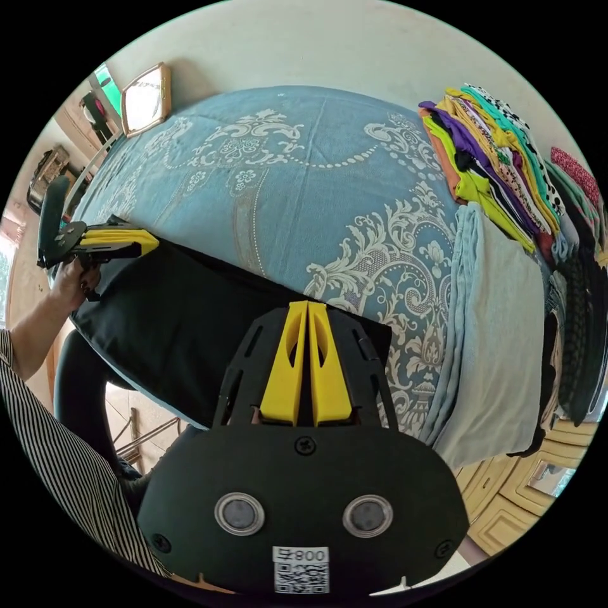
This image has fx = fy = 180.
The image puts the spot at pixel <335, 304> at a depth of 254 millimetres.
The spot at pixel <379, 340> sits 234 millimetres from the camera.
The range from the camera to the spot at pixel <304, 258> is 265 millimetres.
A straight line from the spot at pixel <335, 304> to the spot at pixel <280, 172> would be 289 millimetres long.
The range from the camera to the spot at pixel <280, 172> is 296 millimetres.
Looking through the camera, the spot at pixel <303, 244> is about 269 millimetres away.
